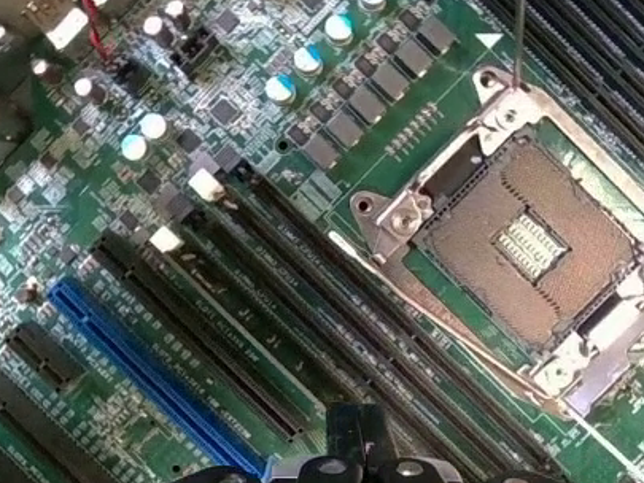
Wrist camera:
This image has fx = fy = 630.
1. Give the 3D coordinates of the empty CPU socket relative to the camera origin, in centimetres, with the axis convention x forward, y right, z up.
(20.2, 7.2, 0.2)
